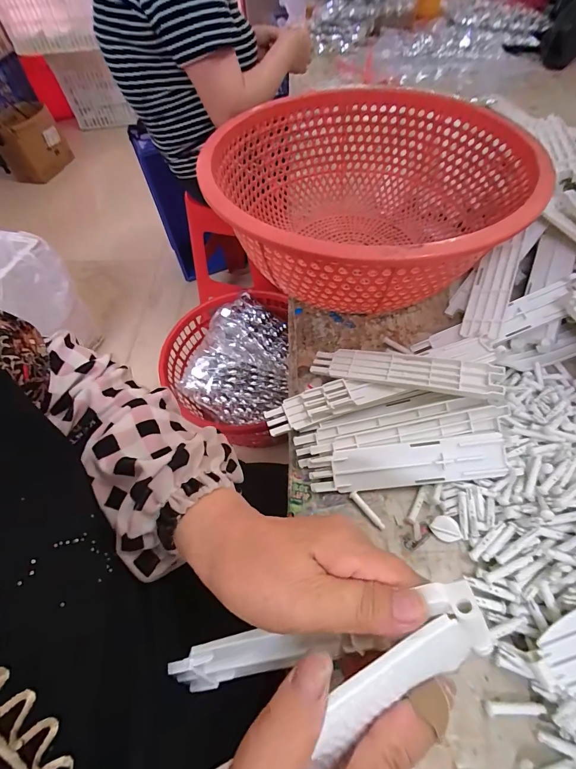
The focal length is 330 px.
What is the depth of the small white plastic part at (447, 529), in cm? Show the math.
Opposite edges: (428, 527), (459, 527)
Physical span ≈ 2.7 cm
Span in the image = 459 − 428 = 31 px
Distance = focal length × physical span / span in the image = 330 × 2.7 / 31 = 28.7 cm
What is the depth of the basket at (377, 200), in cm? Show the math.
Opposite edges: (197, 180), (554, 180)
Physical span ≈ 46.6 cm
Span in the image = 554 − 197 = 357 px
Distance = focal length × physical span / span in the image = 330 × 46.6 / 357 = 43.1 cm
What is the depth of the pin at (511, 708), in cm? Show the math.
Opposite edges: (484, 709), (546, 709)
Physical span ≈ 4.2 cm
Span in the image = 546 − 484 = 62 px
Distance = focal length × physical span / span in the image = 330 × 4.2 / 62 = 22.4 cm
